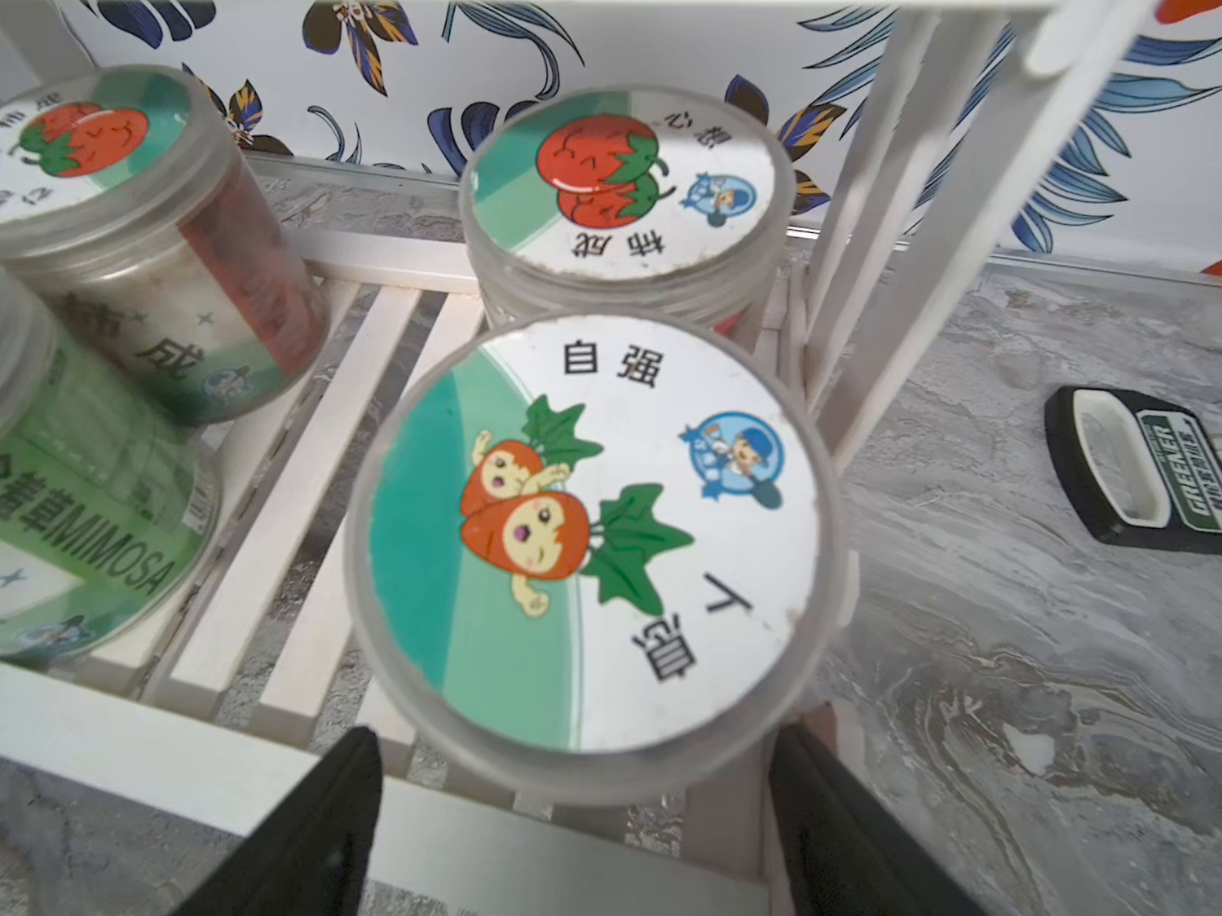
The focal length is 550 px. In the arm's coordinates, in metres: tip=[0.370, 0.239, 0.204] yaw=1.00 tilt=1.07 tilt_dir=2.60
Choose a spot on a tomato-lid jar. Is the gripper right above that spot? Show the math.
Tomato-lid jar: pixel (97, 184)
Spot straight below the gripper: (607, 818)
Gap right in the picture ≈ -0.133 m
Gap up in the picture ≈ 0.127 m
Picture right, in the arm's axes = (cos(yaw), sin(yaw)) = (cos(1.00), sin(1.00)) = (0.540, 0.841)
Picture up, in the arm's axes = (-sin(yaw), cos(yaw)) = (-0.841, 0.540)
Move = gap right × picture right + gap up × picture up = -0.133 × (0.540, 0.841) + 0.127 × (-0.841, 0.540) = (-0.179, -0.043) m
Target = tip + move = (0.370, 0.239) + (-0.179, -0.043) = (0.191, 0.196) m
Distance to move = √((-0.179)² + (-0.043)²) = 0.184 m
Lined up (within 0.02 m)? 0.184 ≥ 0.02, so no
